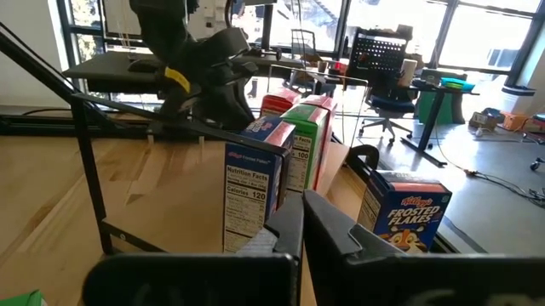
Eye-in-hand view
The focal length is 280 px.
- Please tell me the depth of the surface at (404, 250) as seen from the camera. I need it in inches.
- Approximately 11.8 inches.
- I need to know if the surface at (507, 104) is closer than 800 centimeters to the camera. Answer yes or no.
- Yes.
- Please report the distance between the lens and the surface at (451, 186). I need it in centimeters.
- I'd say 245.1 centimeters.
